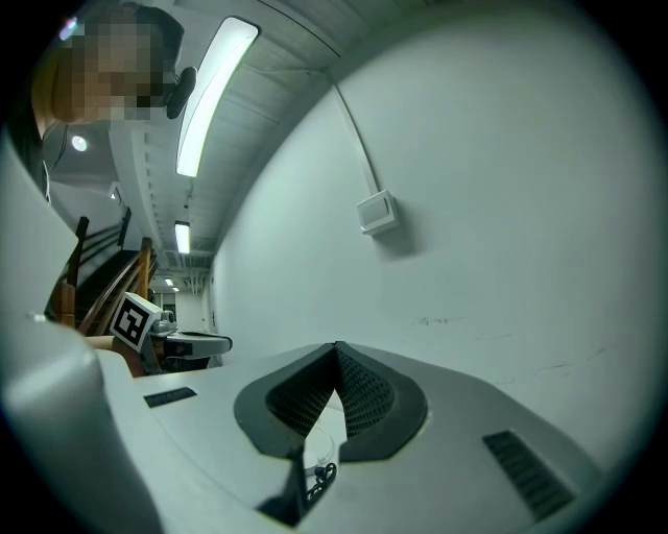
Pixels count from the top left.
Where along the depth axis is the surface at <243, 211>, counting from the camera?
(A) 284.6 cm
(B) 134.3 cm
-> B
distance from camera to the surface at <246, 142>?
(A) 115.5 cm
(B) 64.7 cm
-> A
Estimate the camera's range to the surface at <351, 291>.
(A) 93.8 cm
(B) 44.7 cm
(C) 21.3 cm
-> B
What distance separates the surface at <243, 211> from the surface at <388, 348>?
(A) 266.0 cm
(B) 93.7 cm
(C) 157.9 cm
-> C
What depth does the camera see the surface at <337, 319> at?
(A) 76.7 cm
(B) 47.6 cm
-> B
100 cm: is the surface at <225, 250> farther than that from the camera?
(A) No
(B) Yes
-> B
